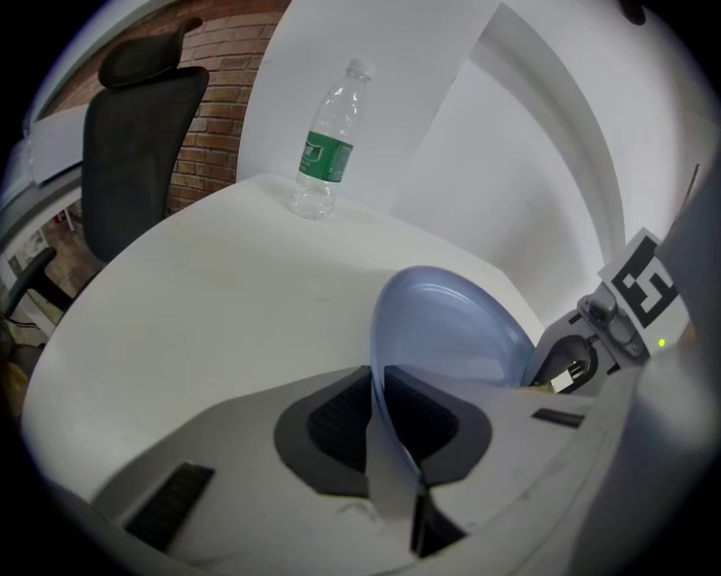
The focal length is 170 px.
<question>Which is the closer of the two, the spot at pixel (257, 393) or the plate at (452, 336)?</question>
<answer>It looks like the spot at pixel (257, 393) is nearer.</answer>
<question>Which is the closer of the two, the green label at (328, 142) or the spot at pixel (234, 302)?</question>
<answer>It looks like the spot at pixel (234, 302) is nearer.</answer>
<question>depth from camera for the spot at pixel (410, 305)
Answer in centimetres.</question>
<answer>Looks like 18.0 centimetres.</answer>
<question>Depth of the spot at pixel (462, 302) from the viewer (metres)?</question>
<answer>Approximately 0.219 metres.</answer>
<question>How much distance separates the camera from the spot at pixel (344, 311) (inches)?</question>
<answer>Approximately 5.8 inches.</answer>
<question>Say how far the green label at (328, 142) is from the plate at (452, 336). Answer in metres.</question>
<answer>~0.273 metres</answer>
